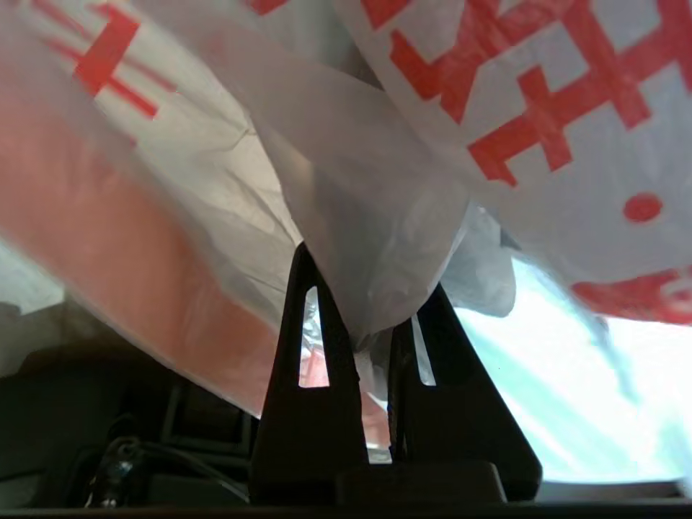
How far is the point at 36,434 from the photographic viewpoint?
0.376 meters

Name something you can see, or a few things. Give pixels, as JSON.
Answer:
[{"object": "new bag", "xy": [358, 216]}]

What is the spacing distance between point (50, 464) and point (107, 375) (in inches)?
5.76

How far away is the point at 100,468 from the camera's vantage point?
32.6 centimetres

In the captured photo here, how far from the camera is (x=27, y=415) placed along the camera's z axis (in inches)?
15.98

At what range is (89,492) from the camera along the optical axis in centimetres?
32.3

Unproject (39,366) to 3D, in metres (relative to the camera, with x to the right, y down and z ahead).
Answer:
(-0.368, 0.129, 0.532)

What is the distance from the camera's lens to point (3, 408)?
0.429 m

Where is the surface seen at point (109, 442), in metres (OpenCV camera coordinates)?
(-0.178, 0.138, 0.336)

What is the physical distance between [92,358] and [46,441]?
18.9cm

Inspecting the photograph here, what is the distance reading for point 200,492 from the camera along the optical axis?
1.120 ft

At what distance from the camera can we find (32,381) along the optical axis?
0.461m

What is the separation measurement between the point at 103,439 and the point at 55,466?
0.118 ft

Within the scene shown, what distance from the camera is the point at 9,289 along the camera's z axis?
456 mm
